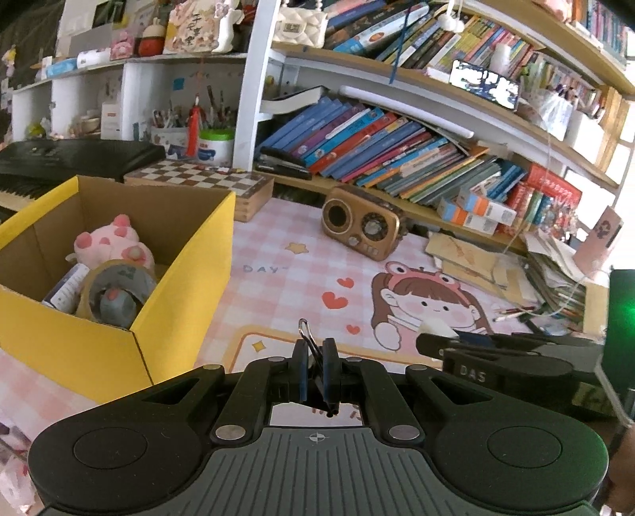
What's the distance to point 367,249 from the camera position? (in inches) 18.4 inches
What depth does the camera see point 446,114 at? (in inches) 23.4 inches
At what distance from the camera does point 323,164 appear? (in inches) 25.1 inches
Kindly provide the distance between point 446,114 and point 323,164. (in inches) 13.0 inches
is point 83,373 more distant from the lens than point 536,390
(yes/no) yes
